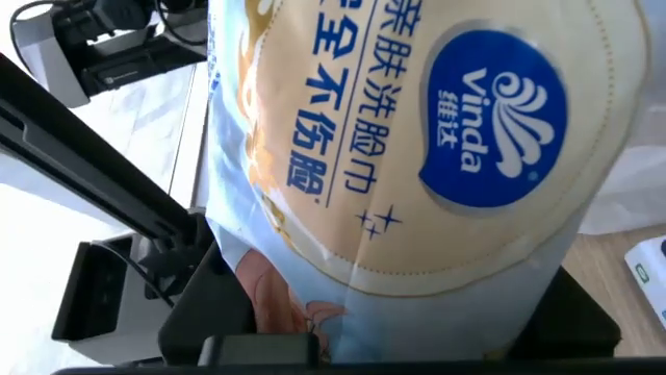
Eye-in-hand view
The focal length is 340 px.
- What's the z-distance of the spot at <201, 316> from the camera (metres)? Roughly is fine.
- 0.07 m
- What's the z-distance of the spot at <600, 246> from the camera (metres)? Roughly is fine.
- 0.38 m
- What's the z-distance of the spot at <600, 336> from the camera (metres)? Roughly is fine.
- 0.07 m
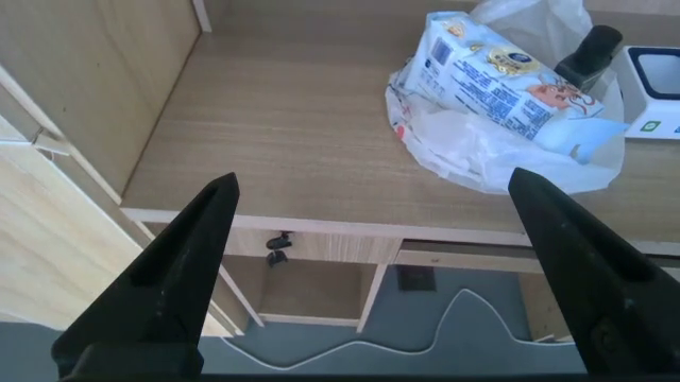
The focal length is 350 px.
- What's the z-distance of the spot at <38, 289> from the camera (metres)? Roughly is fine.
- 0.60 m
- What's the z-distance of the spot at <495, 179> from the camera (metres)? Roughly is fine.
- 0.36 m
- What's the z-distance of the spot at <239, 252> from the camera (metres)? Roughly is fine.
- 0.49 m
